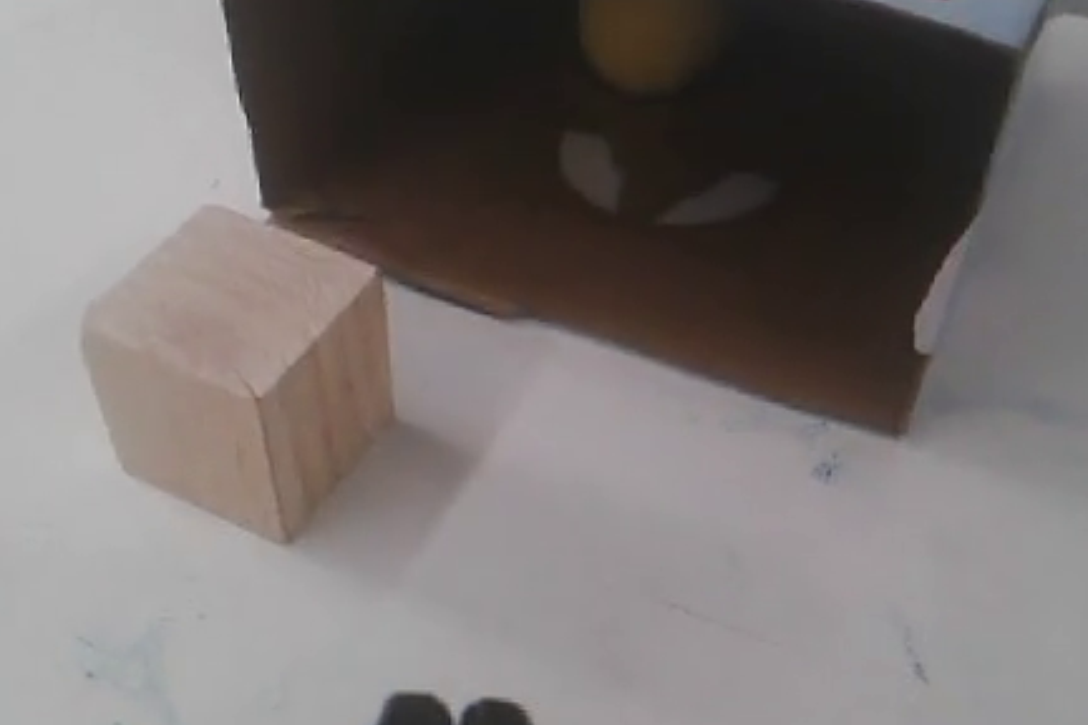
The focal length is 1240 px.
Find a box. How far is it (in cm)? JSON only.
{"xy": [421, 89], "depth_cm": 50.4}
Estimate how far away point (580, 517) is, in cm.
36.6
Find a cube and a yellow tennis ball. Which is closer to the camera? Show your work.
Cube: at (238, 353), depth ≈ 32.5 cm
Yellow tennis ball: at (651, 6), depth ≈ 47.8 cm
Comparison: 32.5 < 47.8
Closer: cube
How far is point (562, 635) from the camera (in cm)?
33.9
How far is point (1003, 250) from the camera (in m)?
0.446
